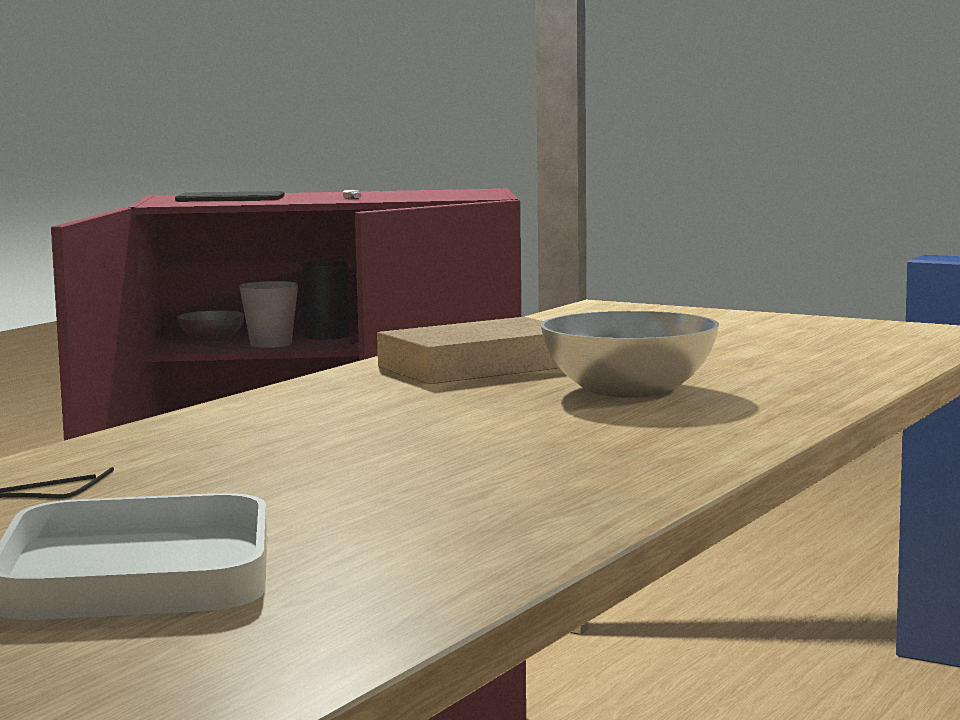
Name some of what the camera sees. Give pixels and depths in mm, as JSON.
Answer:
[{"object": "box", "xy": [465, 350], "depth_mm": 1473}]

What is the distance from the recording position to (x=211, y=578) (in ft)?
2.832

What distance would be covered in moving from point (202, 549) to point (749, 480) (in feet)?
1.217

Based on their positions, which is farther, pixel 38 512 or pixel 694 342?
pixel 694 342

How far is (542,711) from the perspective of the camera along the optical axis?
2.745 m

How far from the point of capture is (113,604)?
0.859 m

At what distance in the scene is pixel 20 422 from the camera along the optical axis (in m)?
5.041

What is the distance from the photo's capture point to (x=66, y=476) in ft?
3.787

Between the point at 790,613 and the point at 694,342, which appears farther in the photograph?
the point at 790,613

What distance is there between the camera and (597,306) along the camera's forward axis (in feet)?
6.237

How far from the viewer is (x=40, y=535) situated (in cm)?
99.4

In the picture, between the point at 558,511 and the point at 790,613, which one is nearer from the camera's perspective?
the point at 558,511

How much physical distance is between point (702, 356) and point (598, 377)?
8.9 centimetres

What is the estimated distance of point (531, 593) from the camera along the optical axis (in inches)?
34.86

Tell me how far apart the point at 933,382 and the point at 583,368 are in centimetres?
31.6

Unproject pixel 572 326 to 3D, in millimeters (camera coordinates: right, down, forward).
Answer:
(81, -29, 1467)

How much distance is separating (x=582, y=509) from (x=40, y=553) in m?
0.328

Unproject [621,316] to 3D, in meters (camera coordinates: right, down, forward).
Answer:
(0.125, -0.038, 1.483)
